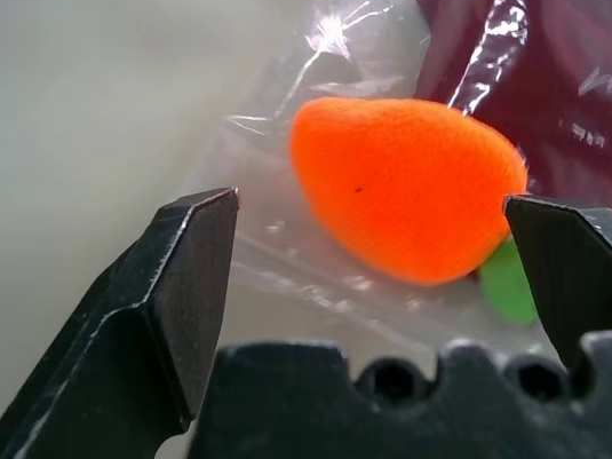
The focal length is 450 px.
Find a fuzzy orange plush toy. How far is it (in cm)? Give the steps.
Location: (406, 179)
Opposite edges: (367, 262), (431, 101)
Size in the image = √((431 − 367)² + (262 − 101)²) = 173 px
Actual size ≈ 5.4 cm
Depth = focal length × actual size / size in the image = 450 × 5.4 / 173 = 14.0 cm
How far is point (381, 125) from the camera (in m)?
0.136
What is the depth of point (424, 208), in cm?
13.4
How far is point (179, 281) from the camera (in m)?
0.066
